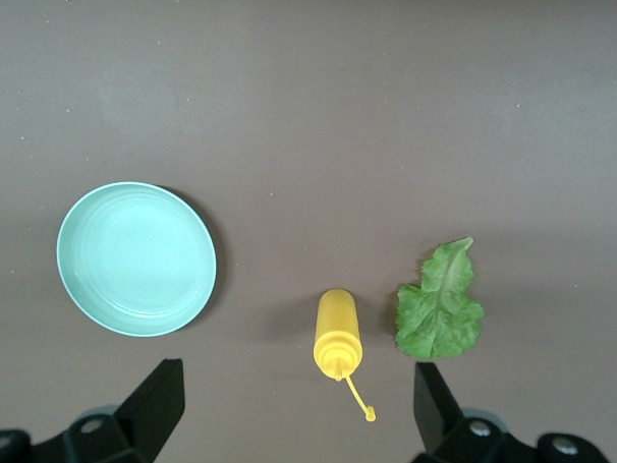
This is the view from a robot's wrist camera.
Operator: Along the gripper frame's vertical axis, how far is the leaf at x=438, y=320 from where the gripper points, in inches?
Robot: It's 3.9 inches down.
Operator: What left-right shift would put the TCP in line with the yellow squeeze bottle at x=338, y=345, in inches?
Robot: I'd say 0.9 inches right.
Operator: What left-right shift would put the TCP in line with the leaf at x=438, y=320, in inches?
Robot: I'd say 6.1 inches right.
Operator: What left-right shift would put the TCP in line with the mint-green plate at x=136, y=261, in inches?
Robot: I'd say 9.2 inches left.
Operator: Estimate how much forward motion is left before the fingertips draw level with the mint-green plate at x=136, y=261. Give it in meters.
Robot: The mint-green plate at x=136, y=261 is 0.343 meters ahead.
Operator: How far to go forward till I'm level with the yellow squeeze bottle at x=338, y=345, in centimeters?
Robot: The yellow squeeze bottle at x=338, y=345: 20.0 centimeters.
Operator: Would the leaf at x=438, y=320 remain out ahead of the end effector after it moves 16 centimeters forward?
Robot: Yes.
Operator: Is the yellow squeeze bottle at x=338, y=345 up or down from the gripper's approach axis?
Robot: Move the gripper down.
